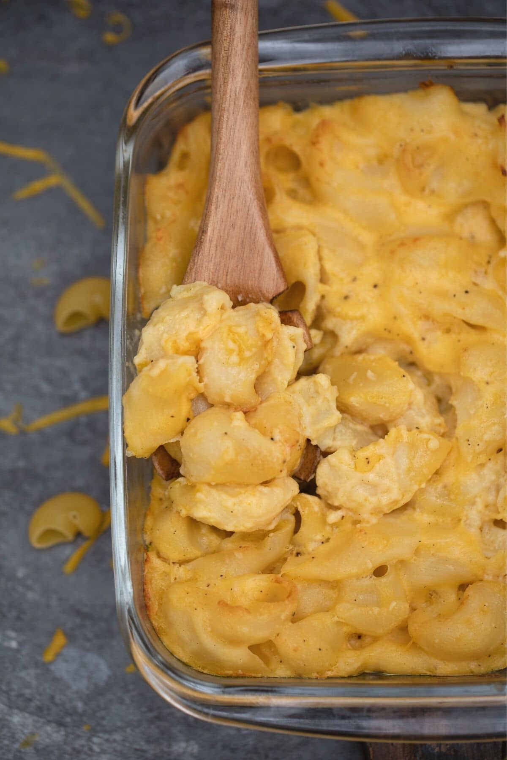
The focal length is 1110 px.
**How long is it, the shredded cheddar cheese at pixel (69, 413) (inches)?**
Probably 1.3 in.

**What does the elbow macaroni noodle at pixel (64, 519) measure across (inches)?**
My estimate is 0.7 in.

**Longest visible extent of the elbow macaroni noodle at pixel (64, 519) (inches)?**
Somewhere around 1.1 in.

